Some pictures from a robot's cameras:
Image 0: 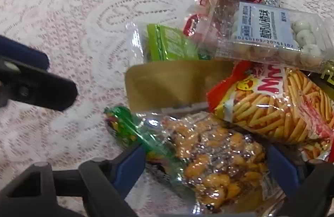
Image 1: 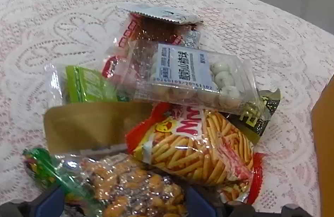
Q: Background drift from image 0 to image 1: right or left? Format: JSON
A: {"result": "left"}
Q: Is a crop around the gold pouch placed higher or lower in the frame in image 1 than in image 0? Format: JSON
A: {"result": "lower"}
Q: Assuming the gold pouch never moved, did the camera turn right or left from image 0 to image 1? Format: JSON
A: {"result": "right"}
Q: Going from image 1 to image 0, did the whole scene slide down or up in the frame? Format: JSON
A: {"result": "up"}
